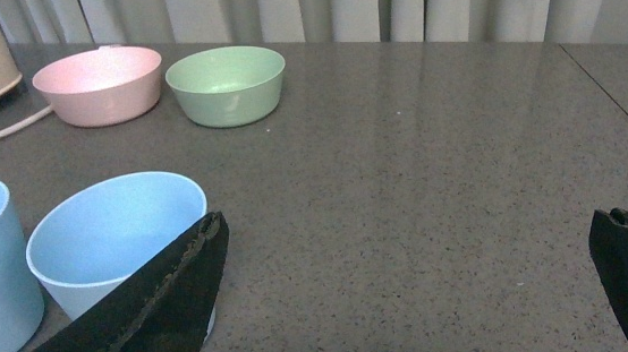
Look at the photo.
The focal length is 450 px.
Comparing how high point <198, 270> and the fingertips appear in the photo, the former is lower.
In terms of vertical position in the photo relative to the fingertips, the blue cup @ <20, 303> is further down.
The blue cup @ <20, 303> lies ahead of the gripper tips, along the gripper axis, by 79 mm.
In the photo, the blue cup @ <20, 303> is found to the left of the gripper.
